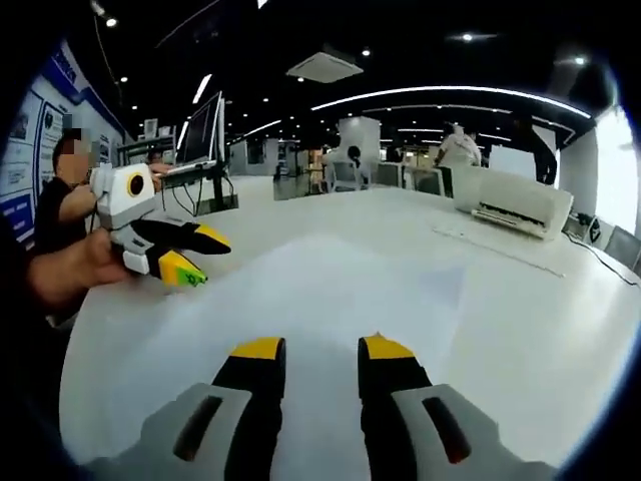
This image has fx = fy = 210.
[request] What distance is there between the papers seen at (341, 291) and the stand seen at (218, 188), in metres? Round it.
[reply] 0.74 m
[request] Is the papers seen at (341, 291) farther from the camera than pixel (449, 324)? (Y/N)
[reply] Y
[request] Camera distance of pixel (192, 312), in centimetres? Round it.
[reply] The depth is 15 cm.
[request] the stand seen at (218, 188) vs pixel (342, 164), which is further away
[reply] Pixel (342, 164) is deeper.
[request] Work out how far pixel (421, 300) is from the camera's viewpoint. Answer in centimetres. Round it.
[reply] About 18 cm.
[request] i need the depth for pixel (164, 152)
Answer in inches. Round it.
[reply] Approximately 129 in.
